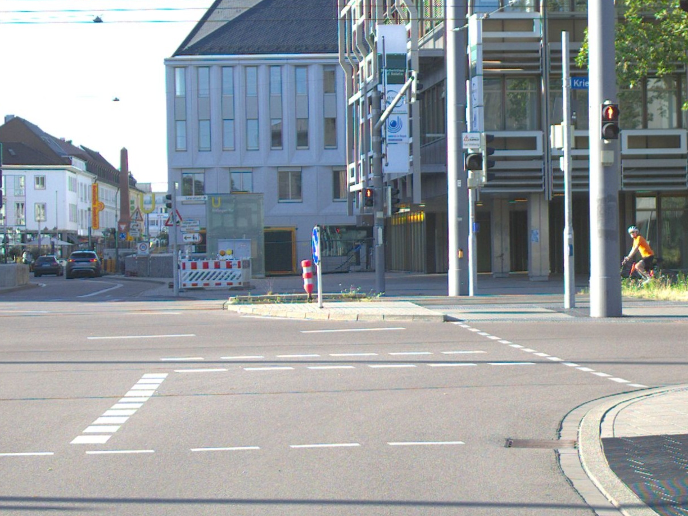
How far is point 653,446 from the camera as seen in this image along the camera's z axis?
13400 millimetres

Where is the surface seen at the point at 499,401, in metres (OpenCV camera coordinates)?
(1.38, 1.26, 16.98)

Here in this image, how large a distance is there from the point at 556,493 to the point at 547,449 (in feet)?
7.41

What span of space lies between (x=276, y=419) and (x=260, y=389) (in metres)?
2.97

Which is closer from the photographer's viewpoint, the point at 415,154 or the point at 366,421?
the point at 366,421

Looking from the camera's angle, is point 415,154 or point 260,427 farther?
point 415,154

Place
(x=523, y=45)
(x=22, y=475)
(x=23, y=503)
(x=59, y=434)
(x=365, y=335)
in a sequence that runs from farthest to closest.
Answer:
(x=523, y=45) → (x=365, y=335) → (x=59, y=434) → (x=22, y=475) → (x=23, y=503)

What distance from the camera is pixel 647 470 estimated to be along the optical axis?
12.1 meters

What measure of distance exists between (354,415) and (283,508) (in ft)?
16.3

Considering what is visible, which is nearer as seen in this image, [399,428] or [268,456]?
[268,456]

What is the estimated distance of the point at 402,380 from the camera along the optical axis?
19.3m

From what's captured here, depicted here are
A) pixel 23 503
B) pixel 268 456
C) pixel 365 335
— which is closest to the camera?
pixel 23 503

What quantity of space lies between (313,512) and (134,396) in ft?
24.9

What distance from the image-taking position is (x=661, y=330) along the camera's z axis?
2634 centimetres

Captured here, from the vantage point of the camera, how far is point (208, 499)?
10876 mm

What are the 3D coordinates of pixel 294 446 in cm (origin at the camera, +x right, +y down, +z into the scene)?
(-35, 131, 1348)

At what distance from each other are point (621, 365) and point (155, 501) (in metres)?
11.2

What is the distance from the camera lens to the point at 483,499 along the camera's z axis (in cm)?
1084

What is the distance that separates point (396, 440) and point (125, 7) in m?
24.4

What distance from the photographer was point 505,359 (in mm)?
21968

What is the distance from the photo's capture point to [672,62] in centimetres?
6600

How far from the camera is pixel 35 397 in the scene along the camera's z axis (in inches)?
699

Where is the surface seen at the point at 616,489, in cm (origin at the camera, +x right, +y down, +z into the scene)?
(162, 136, 1141)
